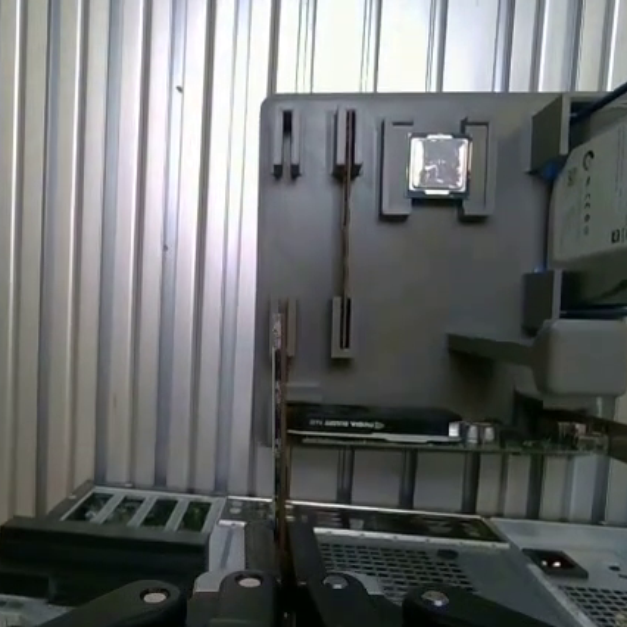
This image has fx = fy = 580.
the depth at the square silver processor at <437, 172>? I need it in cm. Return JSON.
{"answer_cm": 33.3}
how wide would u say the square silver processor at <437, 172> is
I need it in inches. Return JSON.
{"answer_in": 1.3}
